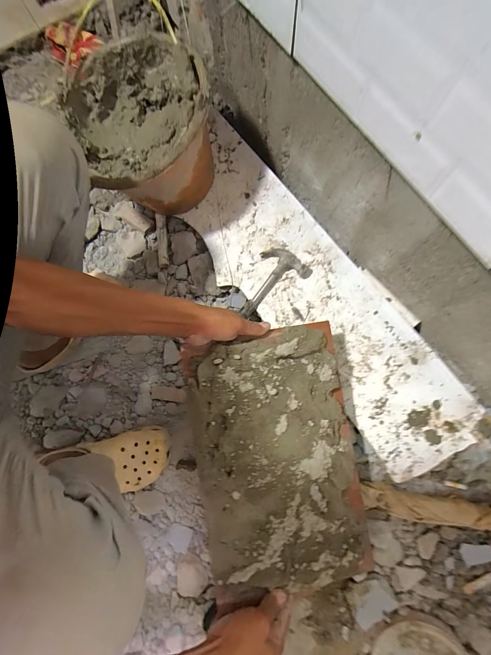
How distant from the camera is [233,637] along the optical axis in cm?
39.4

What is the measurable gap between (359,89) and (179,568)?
32.64 inches

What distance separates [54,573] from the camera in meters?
0.21

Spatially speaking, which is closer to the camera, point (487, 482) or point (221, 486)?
point (221, 486)

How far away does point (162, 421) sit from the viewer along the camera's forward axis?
0.65 meters

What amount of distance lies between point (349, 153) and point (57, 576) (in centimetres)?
60.4

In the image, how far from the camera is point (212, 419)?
466mm

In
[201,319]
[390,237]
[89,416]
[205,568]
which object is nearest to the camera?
[201,319]

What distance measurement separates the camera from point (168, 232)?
0.71 meters

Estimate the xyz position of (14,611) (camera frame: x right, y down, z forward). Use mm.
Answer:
(-151, 185, 198)

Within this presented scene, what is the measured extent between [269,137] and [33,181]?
501 mm

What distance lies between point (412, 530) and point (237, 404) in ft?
1.32

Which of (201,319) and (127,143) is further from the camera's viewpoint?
(127,143)

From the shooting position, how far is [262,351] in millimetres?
475

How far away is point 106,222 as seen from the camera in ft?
2.40

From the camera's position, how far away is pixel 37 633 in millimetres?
194

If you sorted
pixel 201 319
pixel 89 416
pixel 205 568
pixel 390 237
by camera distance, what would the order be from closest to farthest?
pixel 201 319
pixel 390 237
pixel 205 568
pixel 89 416

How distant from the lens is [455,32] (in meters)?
0.27

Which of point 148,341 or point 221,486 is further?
point 148,341

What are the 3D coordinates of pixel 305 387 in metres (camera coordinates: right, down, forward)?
(0.096, 0.096, 0.489)

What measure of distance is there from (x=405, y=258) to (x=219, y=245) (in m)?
0.36

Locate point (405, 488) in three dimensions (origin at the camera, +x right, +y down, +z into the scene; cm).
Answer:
(28.7, 29.0, 54.7)

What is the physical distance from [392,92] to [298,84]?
0.22 meters
